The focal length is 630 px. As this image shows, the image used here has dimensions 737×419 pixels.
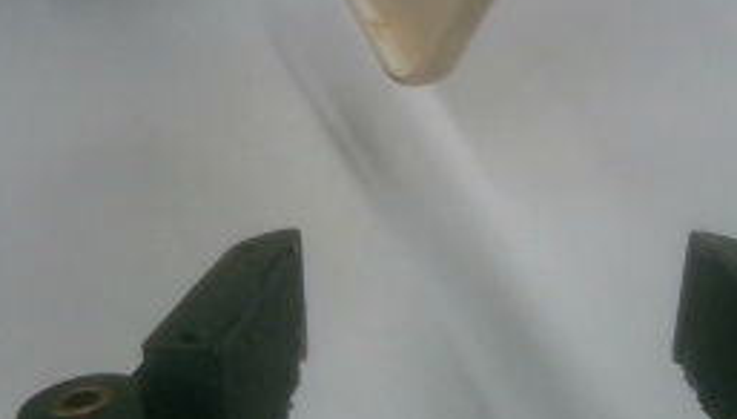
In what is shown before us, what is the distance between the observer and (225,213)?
8.42 inches

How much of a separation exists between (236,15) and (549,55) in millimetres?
130

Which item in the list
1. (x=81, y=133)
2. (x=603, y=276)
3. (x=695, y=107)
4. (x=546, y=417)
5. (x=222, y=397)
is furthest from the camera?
(x=81, y=133)

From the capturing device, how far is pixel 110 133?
0.784 feet

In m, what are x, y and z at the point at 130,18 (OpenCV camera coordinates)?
(-0.098, -0.079, 0.274)

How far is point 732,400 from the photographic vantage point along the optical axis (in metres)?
0.08

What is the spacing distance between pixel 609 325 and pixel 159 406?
5.64 inches

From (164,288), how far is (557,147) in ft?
0.45

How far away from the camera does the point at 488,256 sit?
0.636ft

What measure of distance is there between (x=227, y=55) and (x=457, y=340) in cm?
14.8

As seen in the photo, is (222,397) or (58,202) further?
(58,202)

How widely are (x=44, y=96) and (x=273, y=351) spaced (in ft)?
0.69

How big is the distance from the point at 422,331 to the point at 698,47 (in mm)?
159

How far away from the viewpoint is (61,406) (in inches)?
2.64

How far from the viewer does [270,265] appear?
8.8cm

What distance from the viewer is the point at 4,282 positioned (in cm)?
20.8

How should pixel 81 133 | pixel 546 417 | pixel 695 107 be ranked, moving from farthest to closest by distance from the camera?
pixel 81 133 > pixel 695 107 > pixel 546 417

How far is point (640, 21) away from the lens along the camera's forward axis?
24.5 centimetres

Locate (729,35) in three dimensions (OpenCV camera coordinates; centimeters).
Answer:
(14.3, -6.9, 23.5)

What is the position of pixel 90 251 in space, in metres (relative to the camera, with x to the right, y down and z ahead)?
(-0.089, 0.014, 0.211)

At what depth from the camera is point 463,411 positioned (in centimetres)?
16.9

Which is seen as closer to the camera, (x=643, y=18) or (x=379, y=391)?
(x=379, y=391)

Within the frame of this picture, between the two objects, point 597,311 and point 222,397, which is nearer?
point 222,397
